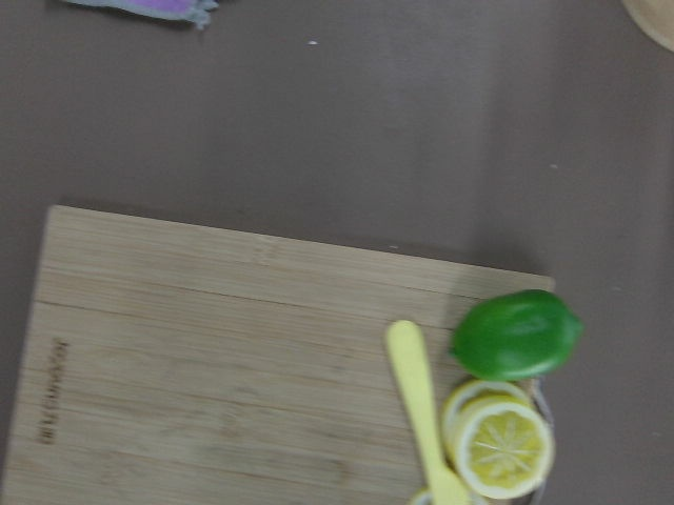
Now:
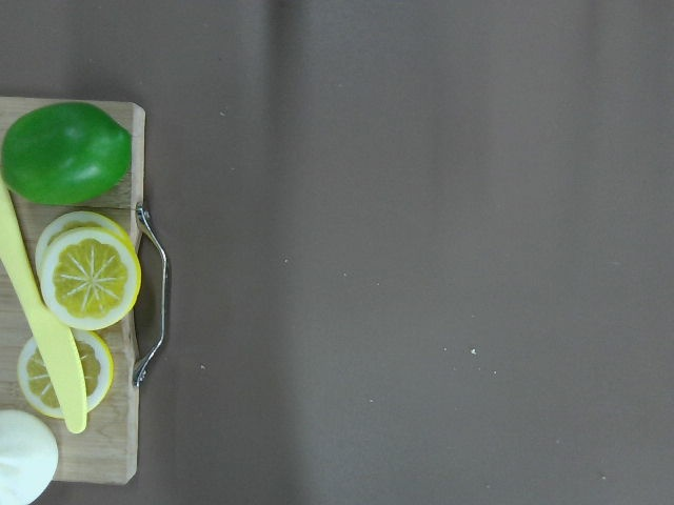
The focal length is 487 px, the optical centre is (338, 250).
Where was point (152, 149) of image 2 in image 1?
hidden
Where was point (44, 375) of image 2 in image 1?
out of view
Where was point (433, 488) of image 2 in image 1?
out of view
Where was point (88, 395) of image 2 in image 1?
out of view
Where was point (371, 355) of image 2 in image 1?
out of view
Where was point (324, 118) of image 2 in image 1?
out of view
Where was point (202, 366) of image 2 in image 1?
out of view
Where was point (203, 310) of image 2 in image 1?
[570, 475]
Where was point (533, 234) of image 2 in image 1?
out of view
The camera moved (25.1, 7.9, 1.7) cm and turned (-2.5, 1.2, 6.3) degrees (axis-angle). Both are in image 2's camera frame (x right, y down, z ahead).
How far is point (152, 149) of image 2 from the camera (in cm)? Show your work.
In image 1: hidden, so can't triangulate
Depth ≈ 31.1 cm
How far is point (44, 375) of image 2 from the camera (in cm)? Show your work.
In image 1: out of view, so can't triangulate
Depth ≈ 29.7 cm
